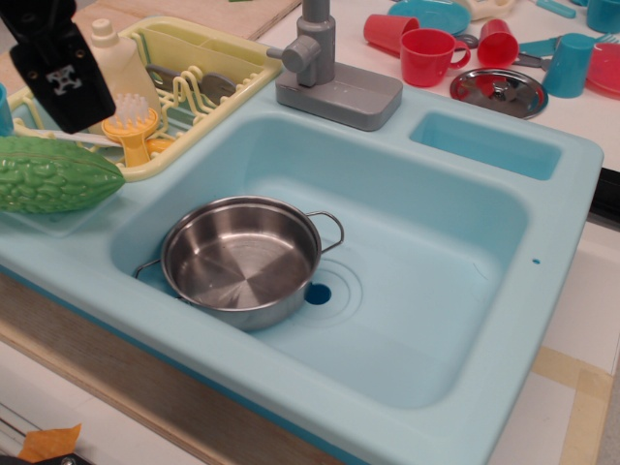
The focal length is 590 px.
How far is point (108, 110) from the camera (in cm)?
26.8
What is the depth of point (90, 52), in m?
0.242
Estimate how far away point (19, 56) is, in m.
0.228
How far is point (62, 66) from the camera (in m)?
0.230
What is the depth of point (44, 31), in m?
0.220
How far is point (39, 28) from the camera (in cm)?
21.4
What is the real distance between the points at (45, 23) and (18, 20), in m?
0.010
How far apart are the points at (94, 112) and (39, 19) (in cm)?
6.0
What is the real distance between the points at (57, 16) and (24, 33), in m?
0.089
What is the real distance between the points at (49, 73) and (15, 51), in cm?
1.7
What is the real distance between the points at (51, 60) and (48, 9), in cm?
1.9
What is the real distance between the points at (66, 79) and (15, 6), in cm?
3.1
